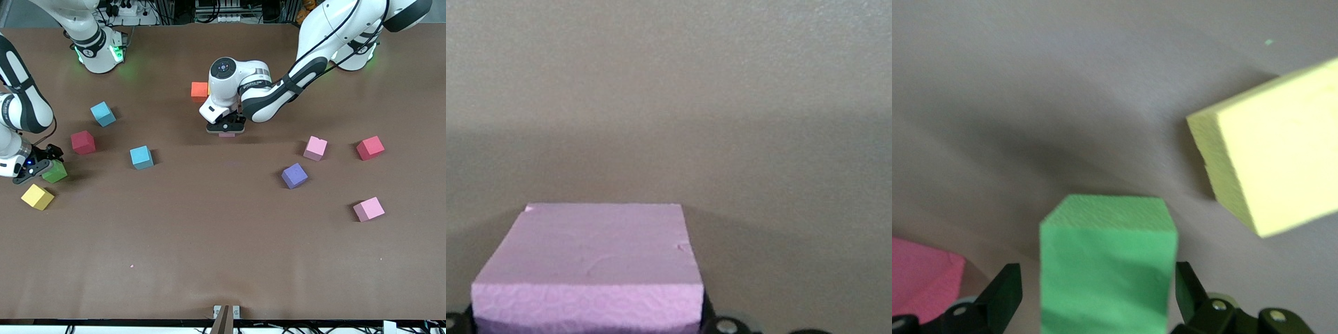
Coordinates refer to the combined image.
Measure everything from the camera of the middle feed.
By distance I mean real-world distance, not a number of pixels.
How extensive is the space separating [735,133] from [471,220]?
0.350 ft

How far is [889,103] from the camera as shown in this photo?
6.68 inches

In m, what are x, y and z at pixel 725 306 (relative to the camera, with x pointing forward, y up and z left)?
(0.183, -0.055, -0.022)

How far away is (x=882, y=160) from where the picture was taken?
17.4 centimetres

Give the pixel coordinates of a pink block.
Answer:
(588, 263)

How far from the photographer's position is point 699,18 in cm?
15.7

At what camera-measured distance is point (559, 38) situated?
0.508ft

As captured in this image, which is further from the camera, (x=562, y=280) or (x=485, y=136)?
(x=485, y=136)

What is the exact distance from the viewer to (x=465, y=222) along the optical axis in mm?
168

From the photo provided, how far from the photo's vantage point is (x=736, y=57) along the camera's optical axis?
6.36 inches

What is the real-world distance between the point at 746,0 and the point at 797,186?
72mm

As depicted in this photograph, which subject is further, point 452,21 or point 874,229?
point 874,229

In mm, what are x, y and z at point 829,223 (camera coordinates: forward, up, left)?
(178, -21, -61)

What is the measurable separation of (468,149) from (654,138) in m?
0.071

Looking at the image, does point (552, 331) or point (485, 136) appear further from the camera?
point (485, 136)

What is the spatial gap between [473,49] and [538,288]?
9.3cm

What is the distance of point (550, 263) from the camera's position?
4.75 inches

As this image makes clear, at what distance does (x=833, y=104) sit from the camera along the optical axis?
0.168 m
